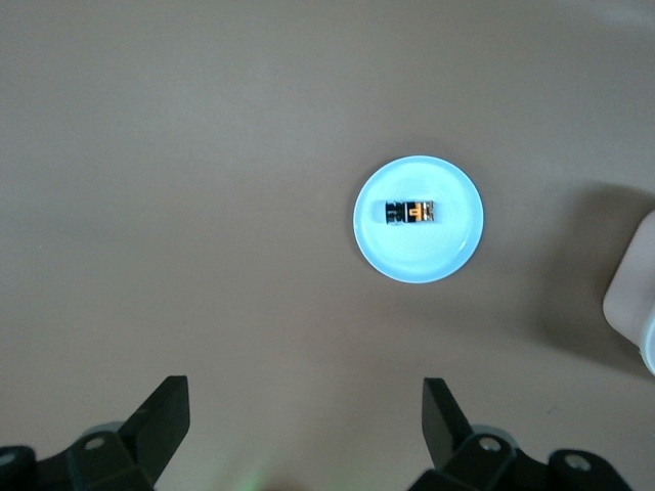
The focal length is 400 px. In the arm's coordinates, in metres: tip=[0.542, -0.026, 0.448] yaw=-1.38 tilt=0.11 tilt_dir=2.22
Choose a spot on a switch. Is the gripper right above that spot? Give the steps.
Switch: at (412, 212)
Going straight down, the gripper lands at: (353, 249)
Error right in the picture ≈ 0.085 m
Error up in the picture ≈ 0.058 m
Picture right, in the arm's axes = (cos(yaw), sin(yaw)) = (cos(-1.38), sin(-1.38)) = (0.190, -0.982)
Picture up, in the arm's axes = (-sin(yaw), cos(yaw)) = (0.982, 0.190)
Move = error right × picture right + error up × picture up = 0.085 × (0.190, -0.982) + 0.058 × (0.982, 0.190) = (0.073, -0.072) m
New position = tip + move = (0.542, -0.026) + (0.073, -0.072) = (0.615, -0.098) m
Length of the move = √(0.073² + (-0.072)²) = 0.103 m
Lined up (within 0.02 m)? 0.103 ≥ 0.02, so no
